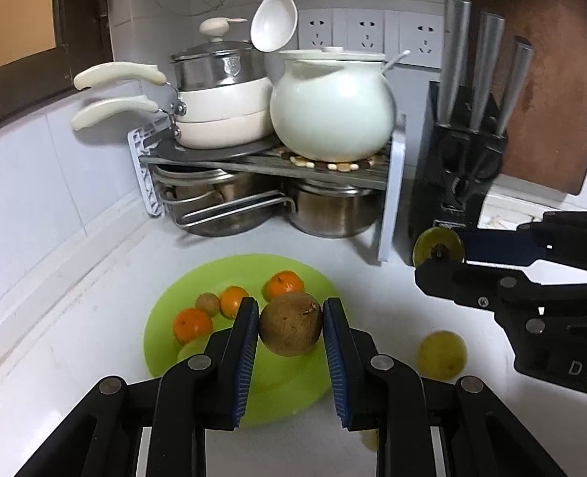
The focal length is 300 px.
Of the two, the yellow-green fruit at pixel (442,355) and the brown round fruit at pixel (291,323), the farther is the yellow-green fruit.
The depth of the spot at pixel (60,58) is 30.5 cm.
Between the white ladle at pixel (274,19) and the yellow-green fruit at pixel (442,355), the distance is 44.7 cm.
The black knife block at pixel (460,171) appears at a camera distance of 28.5 cm.
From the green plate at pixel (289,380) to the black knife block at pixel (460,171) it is 27.7 cm.
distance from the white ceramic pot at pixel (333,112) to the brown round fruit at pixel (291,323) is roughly 24.7 cm
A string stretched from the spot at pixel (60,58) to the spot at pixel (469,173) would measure 60.3 cm.
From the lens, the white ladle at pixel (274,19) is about 33.3 cm away.
